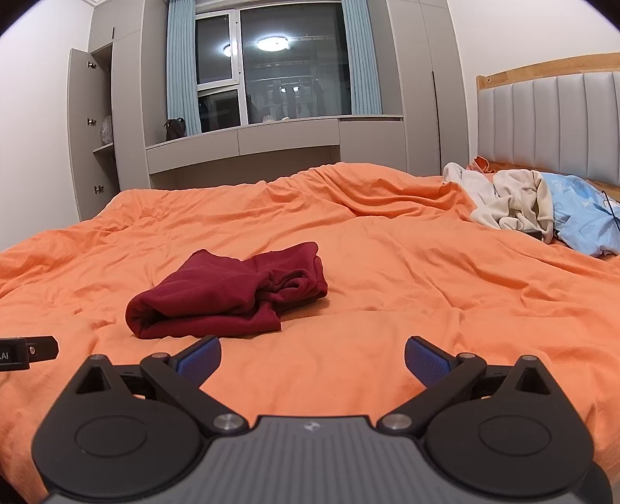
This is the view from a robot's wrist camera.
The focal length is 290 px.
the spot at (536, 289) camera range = 357 millimeters
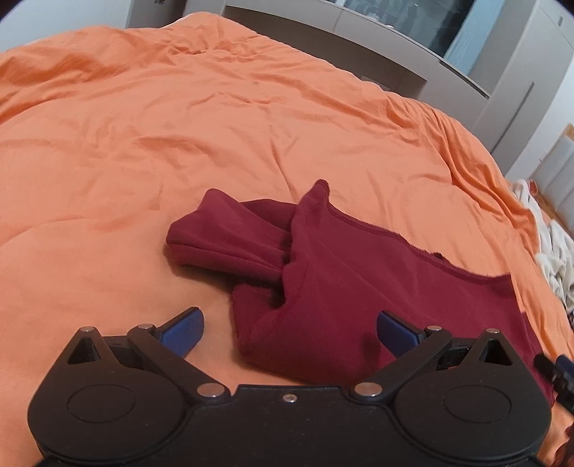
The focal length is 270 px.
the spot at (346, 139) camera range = 563 millimeters
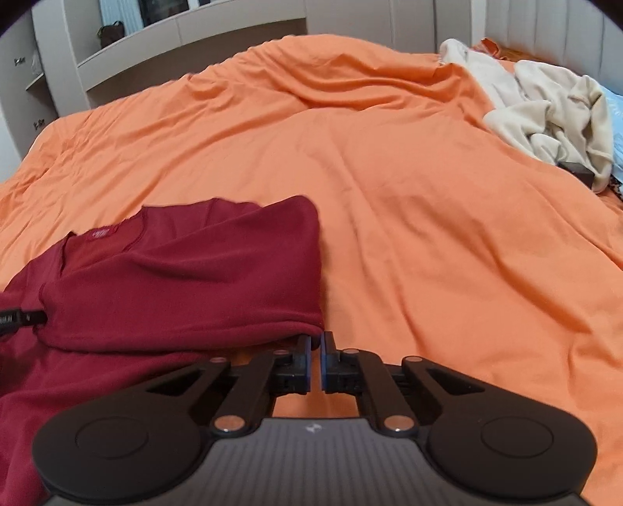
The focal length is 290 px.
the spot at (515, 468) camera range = 34 millimeters
